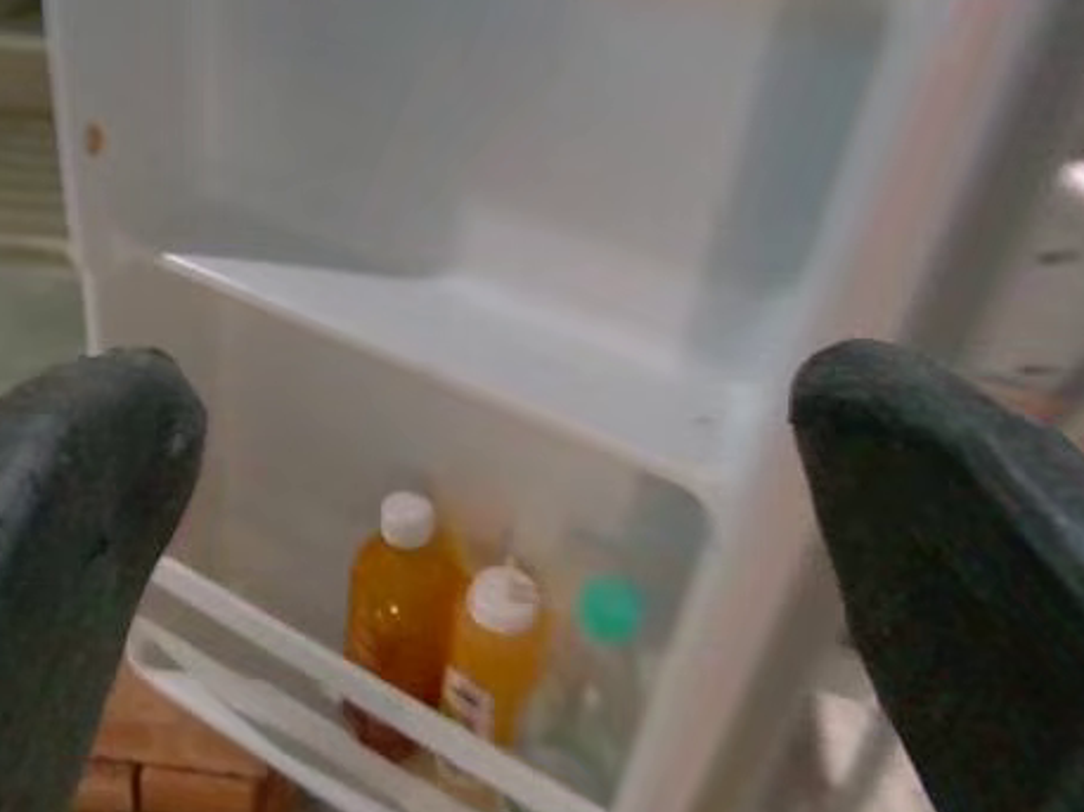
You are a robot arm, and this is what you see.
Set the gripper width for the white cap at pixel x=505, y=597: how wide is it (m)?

0.039m

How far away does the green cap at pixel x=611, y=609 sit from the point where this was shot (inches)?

18.6in

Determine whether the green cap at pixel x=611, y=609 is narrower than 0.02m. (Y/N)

N

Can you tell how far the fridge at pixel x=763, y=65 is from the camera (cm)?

31.1cm

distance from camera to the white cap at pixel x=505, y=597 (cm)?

51.8cm

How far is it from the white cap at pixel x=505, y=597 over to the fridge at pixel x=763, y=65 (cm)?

31.7cm

